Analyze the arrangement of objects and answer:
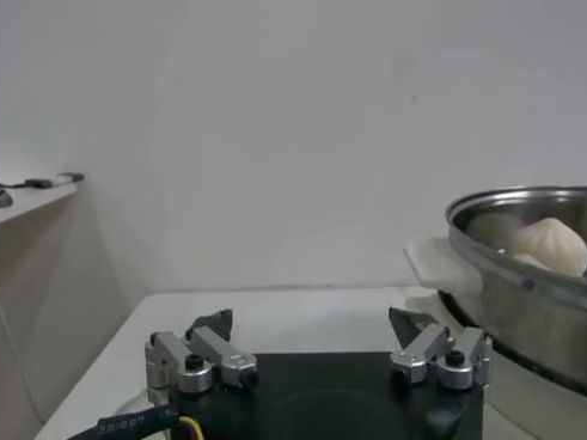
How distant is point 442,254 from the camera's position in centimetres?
33.0

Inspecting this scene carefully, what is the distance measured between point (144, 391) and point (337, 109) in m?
0.477

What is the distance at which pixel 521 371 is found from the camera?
0.862 feet

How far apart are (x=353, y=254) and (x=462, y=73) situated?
1.100 feet

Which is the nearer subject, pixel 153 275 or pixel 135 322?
pixel 135 322

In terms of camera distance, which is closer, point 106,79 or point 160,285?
point 106,79

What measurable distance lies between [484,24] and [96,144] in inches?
24.78

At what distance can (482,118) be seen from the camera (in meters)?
0.620

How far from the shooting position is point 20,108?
62.1 cm

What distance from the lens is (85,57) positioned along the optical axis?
1.960 feet

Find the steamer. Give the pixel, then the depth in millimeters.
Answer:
(539,299), 247 millimeters

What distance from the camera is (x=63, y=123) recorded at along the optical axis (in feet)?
2.060

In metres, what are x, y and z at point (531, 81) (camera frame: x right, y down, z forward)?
(0.366, -0.212, 0.602)

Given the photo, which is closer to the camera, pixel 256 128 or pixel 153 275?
pixel 256 128

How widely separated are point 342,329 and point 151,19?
1.773ft

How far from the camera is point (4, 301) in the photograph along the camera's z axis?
2.369 feet

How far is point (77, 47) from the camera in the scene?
0.593 metres

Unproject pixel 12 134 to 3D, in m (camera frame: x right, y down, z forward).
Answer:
(-0.459, -0.139, 0.634)
